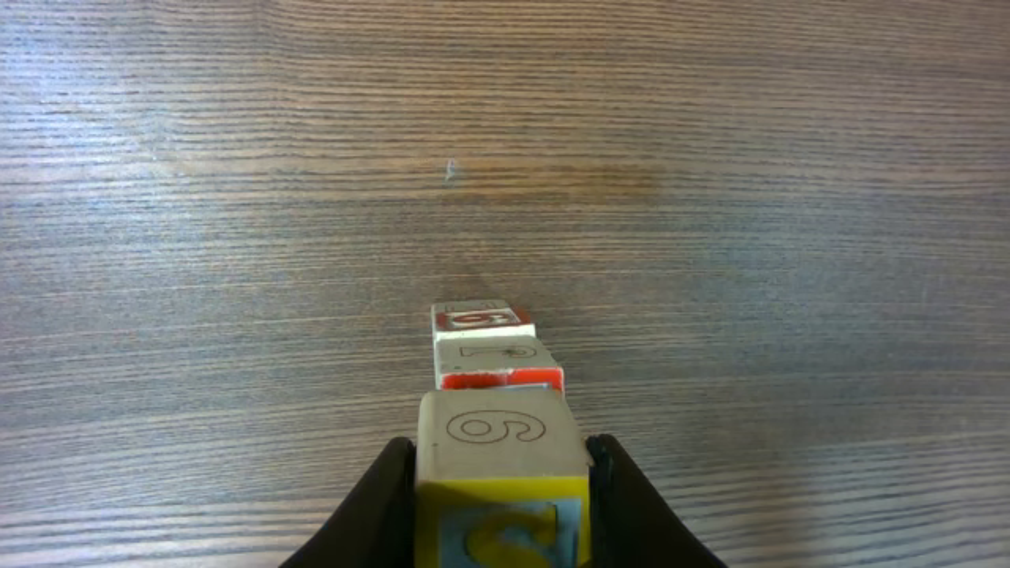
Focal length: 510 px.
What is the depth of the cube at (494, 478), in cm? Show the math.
Physical size ≈ 2.7 cm
Endpoints: (415, 478), (587, 478)
Size in pixels = 587 − 415 = 172 px
Distance from the camera = focal length × physical size / size in pixels = 510 × 2.7 / 172 = 8.0 cm
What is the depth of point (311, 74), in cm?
18.6
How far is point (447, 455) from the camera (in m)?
0.086
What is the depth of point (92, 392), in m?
0.190
